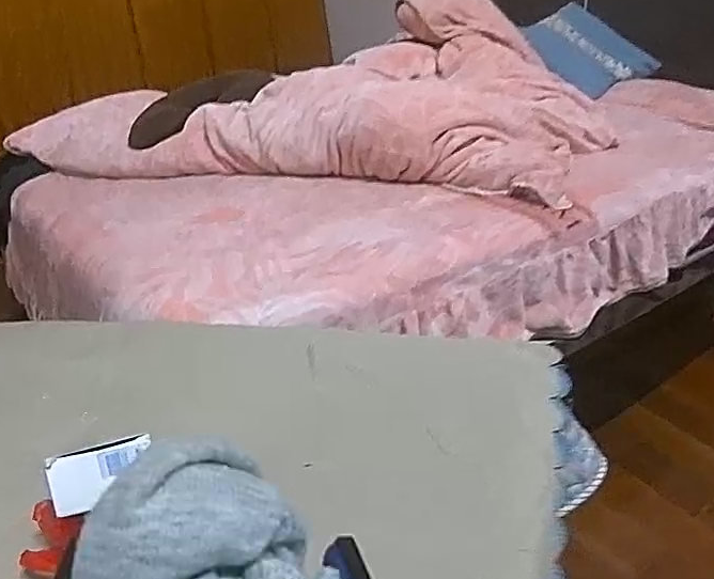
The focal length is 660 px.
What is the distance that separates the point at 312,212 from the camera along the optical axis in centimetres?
104.6

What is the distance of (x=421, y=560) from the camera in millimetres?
325

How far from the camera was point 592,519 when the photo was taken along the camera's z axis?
3.303 ft

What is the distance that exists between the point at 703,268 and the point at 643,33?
46.45 inches

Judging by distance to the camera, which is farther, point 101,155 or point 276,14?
point 276,14

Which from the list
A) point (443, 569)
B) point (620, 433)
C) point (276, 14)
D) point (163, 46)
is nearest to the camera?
point (443, 569)

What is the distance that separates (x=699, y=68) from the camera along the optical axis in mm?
1907

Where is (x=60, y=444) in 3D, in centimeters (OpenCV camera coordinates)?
(-21.5, 11.1, 43.3)

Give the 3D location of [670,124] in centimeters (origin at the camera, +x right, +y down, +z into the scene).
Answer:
(87.5, -47.3, 162.2)

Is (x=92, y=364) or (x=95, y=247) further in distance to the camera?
(x=95, y=247)

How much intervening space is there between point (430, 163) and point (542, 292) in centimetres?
29.4

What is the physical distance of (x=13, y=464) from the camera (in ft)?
1.351

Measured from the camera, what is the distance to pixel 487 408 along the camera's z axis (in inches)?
17.81

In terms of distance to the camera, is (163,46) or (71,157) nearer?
(71,157)

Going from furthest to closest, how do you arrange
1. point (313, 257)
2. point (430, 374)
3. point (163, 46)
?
point (163, 46)
point (313, 257)
point (430, 374)

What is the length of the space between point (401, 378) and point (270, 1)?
3403 millimetres

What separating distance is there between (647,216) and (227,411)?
38.08 inches

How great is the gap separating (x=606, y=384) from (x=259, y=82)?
96.9 cm

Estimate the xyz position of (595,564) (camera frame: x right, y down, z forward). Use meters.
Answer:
(0.395, 0.407, 0.922)

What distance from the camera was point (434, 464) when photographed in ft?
1.308

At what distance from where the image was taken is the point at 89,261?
964 mm

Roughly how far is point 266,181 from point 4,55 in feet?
7.349

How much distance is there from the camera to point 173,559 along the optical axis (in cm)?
8.4
